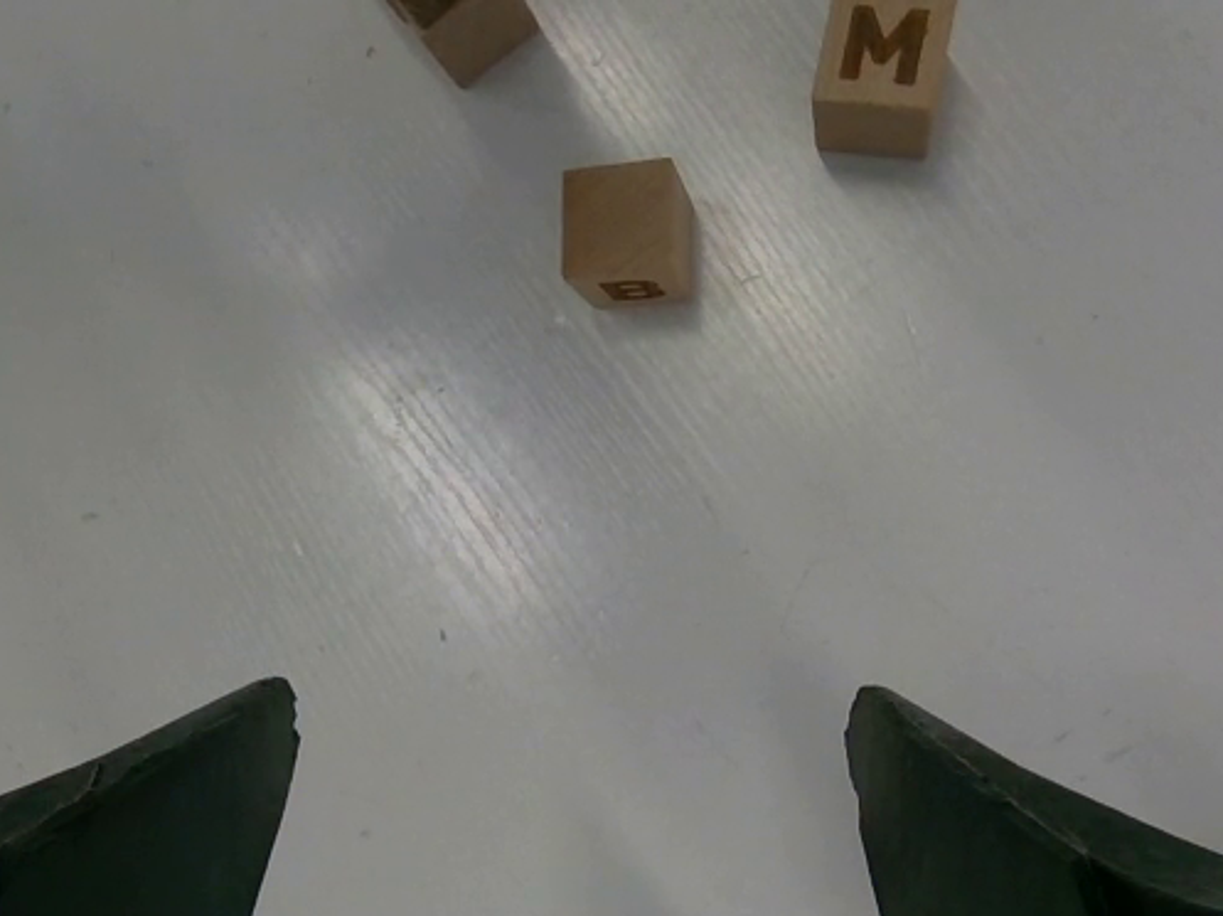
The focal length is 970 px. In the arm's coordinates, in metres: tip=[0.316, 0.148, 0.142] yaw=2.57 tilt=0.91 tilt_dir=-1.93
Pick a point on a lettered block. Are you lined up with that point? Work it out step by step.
Lettered block: pixel (887, 48)
Going straight down, the gripper lands at: (705, 654)
Gap right in the picture ≈ 0.049 m
Gap up in the picture ≈ 0.150 m
Picture right, in the arm's axes = (cos(yaw), sin(yaw)) = (cos(2.57), sin(2.57)) = (-0.841, 0.541)
Picture up, in the arm's axes = (-sin(yaw), cos(yaw)) = (-0.541, -0.841)
Move = gap right * picture right + gap up * picture up = 0.049 * (-0.841, 0.541) + 0.150 * (-0.541, -0.841) = (-0.122, -0.100) m
Target = tip + move = (0.316, 0.148) + (-0.122, -0.100) = (0.194, 0.048) m
Distance to move = sqrt((-0.122)^2 + (-0.100)^2) = 0.158 m
Lined up (within 0.02 m)? 0.158 >= 0.02, so no
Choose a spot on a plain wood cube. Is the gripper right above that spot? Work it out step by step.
Plain wood cube: pixel (466, 43)
Going straight down, the gripper lands at: (705, 654)
Gap right in the picture ≈ -0.067 m
Gap up in the picture ≈ 0.174 m
Picture right, in the arm's axes = (cos(yaw), sin(yaw)) = (cos(2.57), sin(2.57)) = (-0.841, 0.541)
Picture up, in the arm's axes = (-sin(yaw), cos(yaw)) = (-0.541, -0.841)
Move = gap right * picture right + gap up * picture up = -0.067 * (-0.841, 0.541) + 0.174 * (-0.541, -0.841) = (-0.038, -0.183) m
Target = tip + move = (0.316, 0.148) + (-0.038, -0.183) = (0.278, -0.035) m
Distance to move = sqrt((-0.038)^2 + (-0.183)^2) = 0.187 m
Lined up (within 0.02 m)? 0.187 >= 0.02, so no
